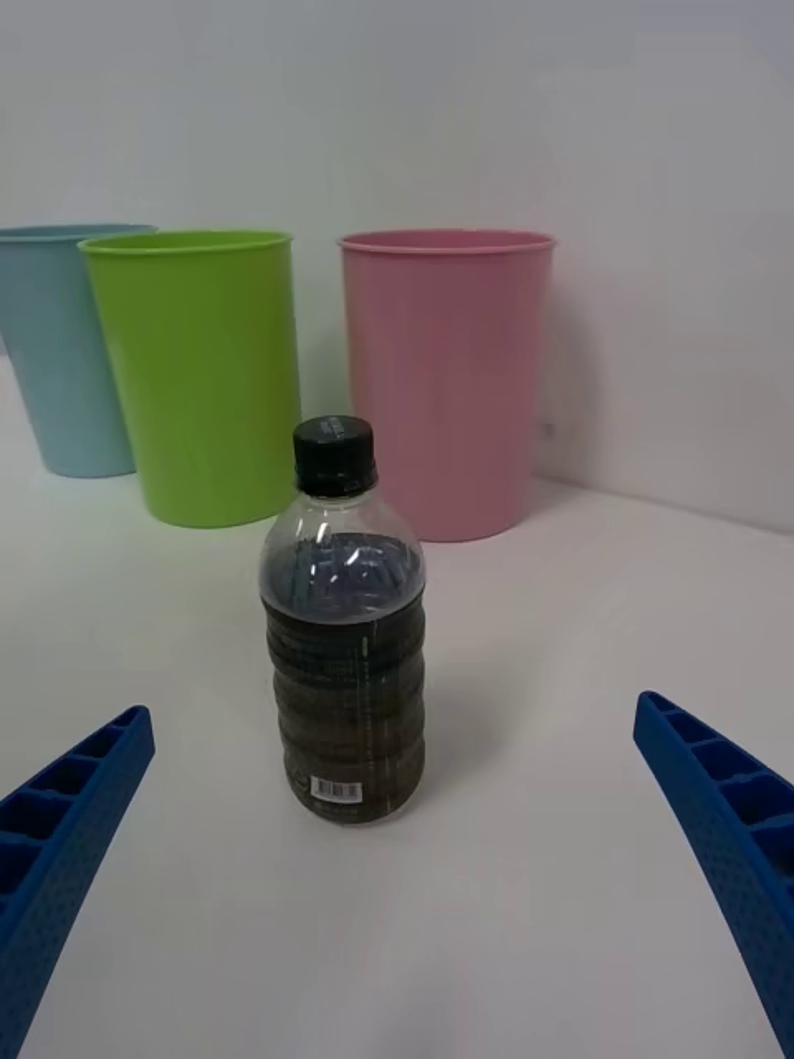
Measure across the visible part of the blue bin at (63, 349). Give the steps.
True size ~ 26.2 cm
Edge pixels: (75, 225), (75, 477)
Size in pixels = 477 - 225 = 252 px
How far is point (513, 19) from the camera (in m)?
0.488
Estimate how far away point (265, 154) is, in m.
0.646
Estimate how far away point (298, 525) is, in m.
0.249
